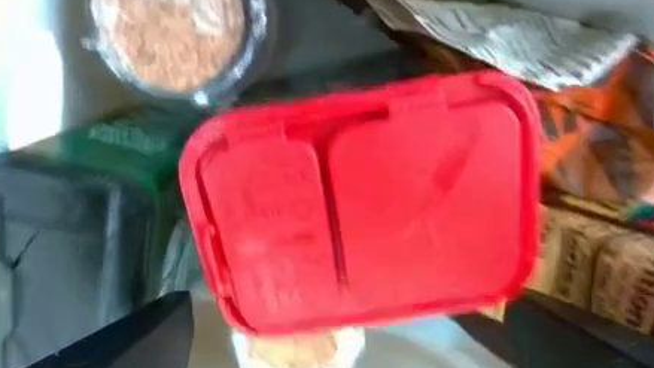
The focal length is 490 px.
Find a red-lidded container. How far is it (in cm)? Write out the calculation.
Pixel: (362, 219)
Edge pixels: (193, 230), (538, 181)
Size in the image = √((538 − 193)² + (230 − 181)²) = 348 px
Actual size ≈ 6.4 cm
Depth = focal length × actual size ÷ size in the image = 490 × 6.4 ÷ 348 = 9.0 cm
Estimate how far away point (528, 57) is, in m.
0.124
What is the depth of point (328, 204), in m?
0.088
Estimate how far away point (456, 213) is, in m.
0.090
